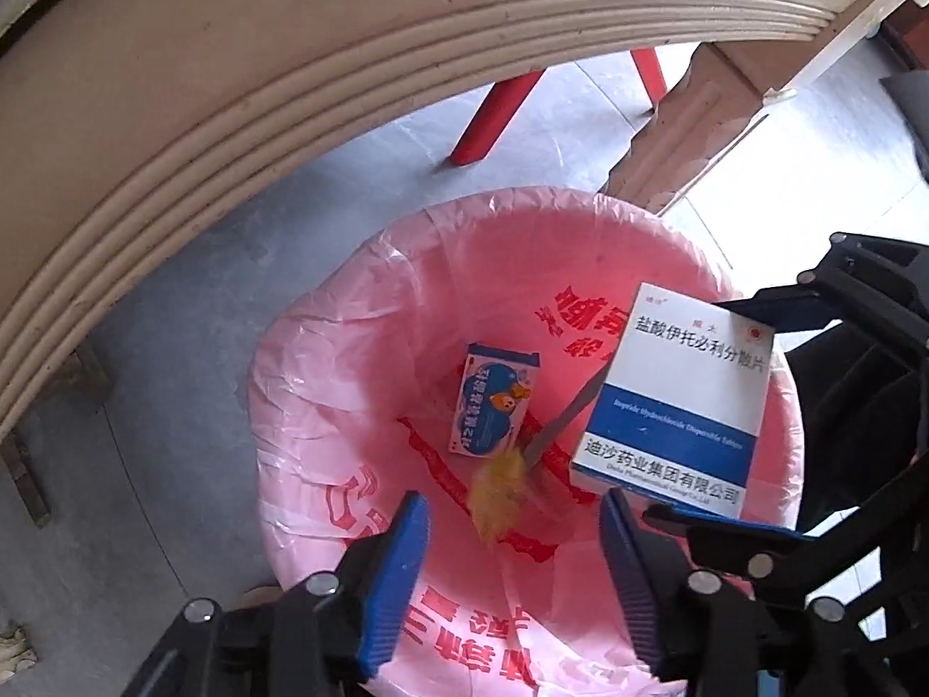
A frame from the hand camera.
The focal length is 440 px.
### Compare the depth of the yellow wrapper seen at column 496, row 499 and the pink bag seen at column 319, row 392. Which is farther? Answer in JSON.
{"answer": "yellow wrapper"}

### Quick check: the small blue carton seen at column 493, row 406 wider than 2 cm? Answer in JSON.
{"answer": true}

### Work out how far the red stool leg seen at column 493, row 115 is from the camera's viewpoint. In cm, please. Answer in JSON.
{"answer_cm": 39.6}

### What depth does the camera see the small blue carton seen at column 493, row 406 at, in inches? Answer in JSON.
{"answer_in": 14.9}

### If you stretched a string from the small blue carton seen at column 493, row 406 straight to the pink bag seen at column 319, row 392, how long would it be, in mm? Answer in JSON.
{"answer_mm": 219}

